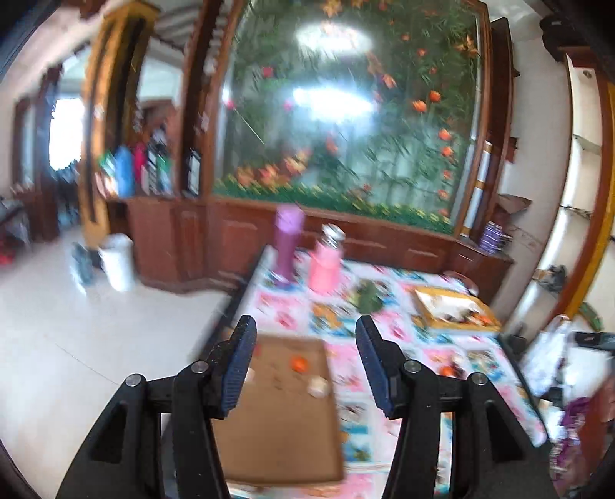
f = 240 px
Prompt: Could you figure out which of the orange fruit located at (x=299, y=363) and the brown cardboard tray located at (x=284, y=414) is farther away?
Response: the orange fruit

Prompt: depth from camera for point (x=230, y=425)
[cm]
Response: about 29.8 cm

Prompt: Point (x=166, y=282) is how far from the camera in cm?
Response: about 157.7 cm

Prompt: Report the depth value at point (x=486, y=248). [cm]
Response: about 140.3 cm

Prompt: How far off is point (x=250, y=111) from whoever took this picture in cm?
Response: about 125.0 cm

